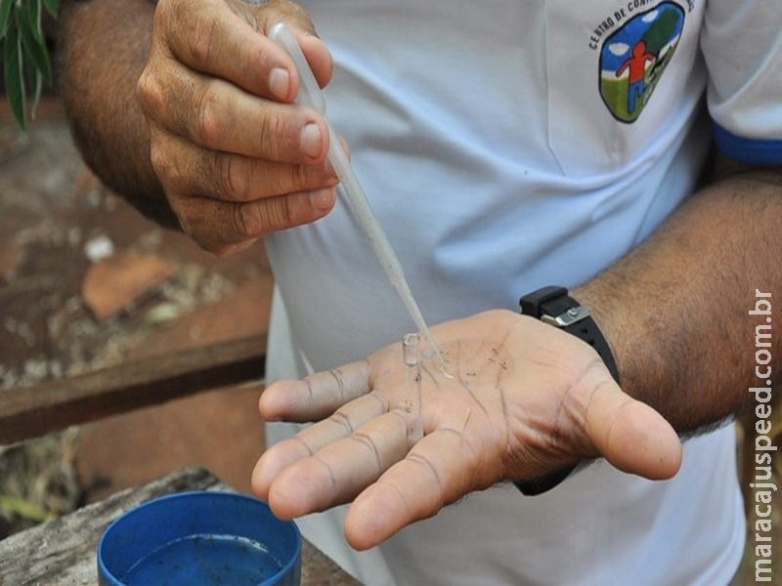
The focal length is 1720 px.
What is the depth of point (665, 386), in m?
0.687
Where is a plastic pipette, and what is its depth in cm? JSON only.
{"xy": [354, 187], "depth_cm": 63.0}
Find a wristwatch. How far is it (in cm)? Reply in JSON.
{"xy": [578, 327], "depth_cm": 66.2}
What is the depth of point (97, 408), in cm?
81.8
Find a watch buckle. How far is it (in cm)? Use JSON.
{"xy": [567, 316], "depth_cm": 66.3}
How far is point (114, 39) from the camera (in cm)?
78.8
